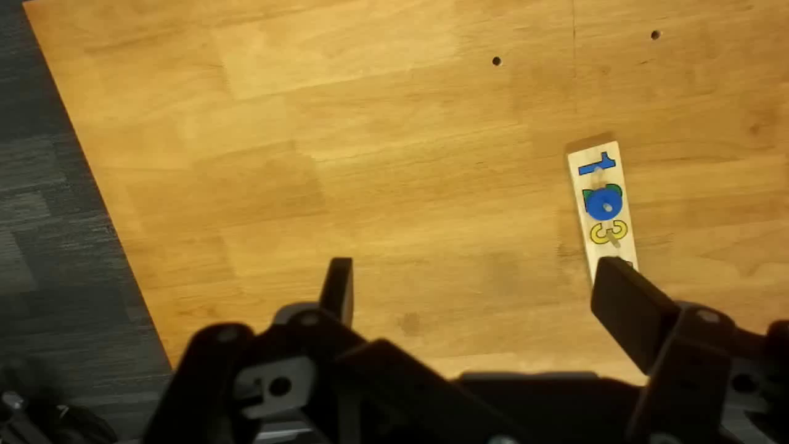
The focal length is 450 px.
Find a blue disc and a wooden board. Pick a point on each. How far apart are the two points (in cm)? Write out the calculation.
Blue disc: at (604, 199), depth ≈ 51.9 cm
Wooden board: at (595, 162), depth ≈ 50.9 cm
Gap across the image ≈ 4.4 cm
Depth gap = 51.9 - 50.9 = 1.0 cm
Distance = √(gap across the image² + depth gap²) = √(4.4² + 1.0²) = 4.5 cm
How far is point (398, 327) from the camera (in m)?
0.620
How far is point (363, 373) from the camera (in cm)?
8.7
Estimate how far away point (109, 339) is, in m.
1.737
